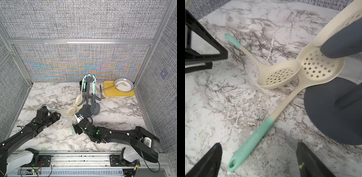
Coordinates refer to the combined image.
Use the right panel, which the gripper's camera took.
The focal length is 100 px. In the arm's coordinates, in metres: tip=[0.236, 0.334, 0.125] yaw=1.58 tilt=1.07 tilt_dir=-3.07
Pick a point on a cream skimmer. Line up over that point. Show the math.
Cream skimmer: at (275, 116)
Spot straight below the gripper: (266, 158)
Offset right in the picture ≈ 0.022 m
Offset up in the picture ≈ 0.069 m
Picture right, in the arm's axes = (cos(yaw), sin(yaw)) = (cos(1.58), sin(1.58)) = (-0.009, 1.000)
Picture up, in the arm's axes = (-sin(yaw), cos(yaw)) = (-1.000, -0.009)
Move = offset right * picture right + offset up * picture up = 0.022 * (-0.009, 1.000) + 0.069 * (-1.000, -0.009) = (-0.069, 0.021) m
Goal = tip + move = (0.236, 0.334) + (-0.069, 0.021) = (0.167, 0.355) m
Length of the move = sqrt((-0.069)^2 + 0.021^2) = 0.072 m
Lined up already (within 0.02 m)? 0.072 >= 0.02, so no
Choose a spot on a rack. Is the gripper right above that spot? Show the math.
Rack: at (340, 109)
Spot straight below the gripper: (266, 158)
Offset right in the picture ≈ 0.156 m
Offset up in the picture ≈ 0.082 m
Picture right, in the arm's axes = (cos(yaw), sin(yaw)) = (cos(1.58), sin(1.58)) = (-0.009, 1.000)
Picture up, in the arm's axes = (-sin(yaw), cos(yaw)) = (-1.000, -0.009)
Move = offset right * picture right + offset up * picture up = 0.156 * (-0.009, 1.000) + 0.082 * (-1.000, -0.009) = (-0.083, 0.155) m
Goal = tip + move = (0.236, 0.334) + (-0.083, 0.155) = (0.153, 0.489) m
Length of the move = sqrt((-0.083)^2 + 0.155^2) = 0.176 m
Lined up (within 0.02 m)? 0.176 >= 0.02, so no
